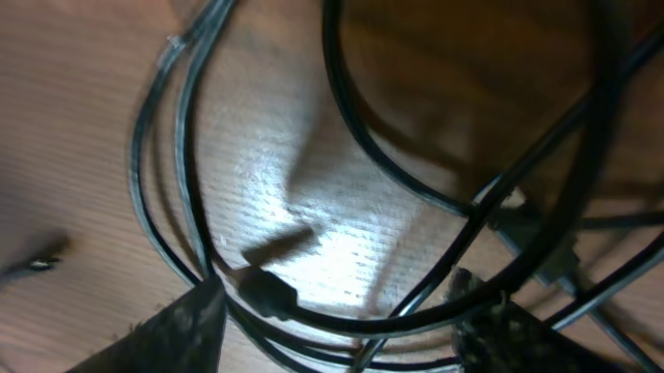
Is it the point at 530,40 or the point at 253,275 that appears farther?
the point at 253,275

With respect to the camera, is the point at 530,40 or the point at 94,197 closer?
the point at 530,40

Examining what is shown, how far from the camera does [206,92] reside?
0.372ft

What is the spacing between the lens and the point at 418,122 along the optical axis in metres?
0.10

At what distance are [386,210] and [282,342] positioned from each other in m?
0.08

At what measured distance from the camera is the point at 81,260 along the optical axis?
15.5 cm

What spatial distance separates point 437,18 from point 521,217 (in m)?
0.07

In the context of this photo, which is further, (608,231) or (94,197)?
(94,197)

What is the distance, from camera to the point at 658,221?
103 millimetres

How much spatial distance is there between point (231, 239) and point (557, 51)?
4.92 inches

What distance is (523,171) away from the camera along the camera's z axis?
10.3cm

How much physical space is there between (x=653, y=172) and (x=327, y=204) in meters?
0.10

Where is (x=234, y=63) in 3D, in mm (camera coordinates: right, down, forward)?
(-30, -39, 108)

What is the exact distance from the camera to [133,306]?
0.16 meters

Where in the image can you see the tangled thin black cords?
(338,98)

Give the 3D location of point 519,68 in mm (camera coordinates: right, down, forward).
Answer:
(53, -33, 94)

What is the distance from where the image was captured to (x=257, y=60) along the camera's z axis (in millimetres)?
107

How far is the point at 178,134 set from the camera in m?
0.12
